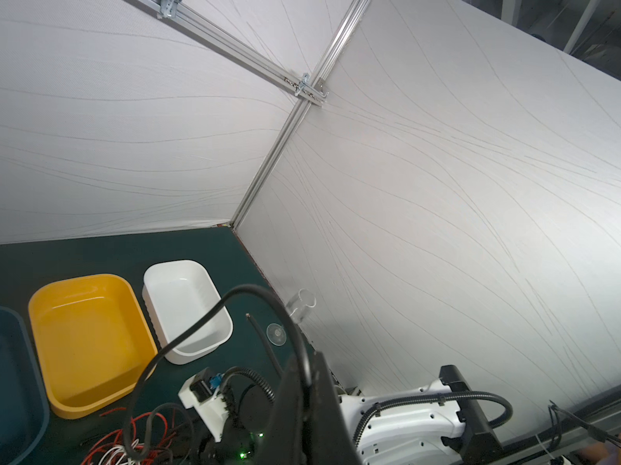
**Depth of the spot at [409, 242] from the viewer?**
0.733 m

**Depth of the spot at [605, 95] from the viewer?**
0.514 m

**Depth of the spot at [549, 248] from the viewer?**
0.579 m

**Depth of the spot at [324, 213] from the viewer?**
0.873 m

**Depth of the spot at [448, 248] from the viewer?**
0.683 m

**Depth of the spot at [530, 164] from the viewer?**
0.584 m

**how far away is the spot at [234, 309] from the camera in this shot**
0.786 m

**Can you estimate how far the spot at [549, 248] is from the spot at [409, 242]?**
0.284 m

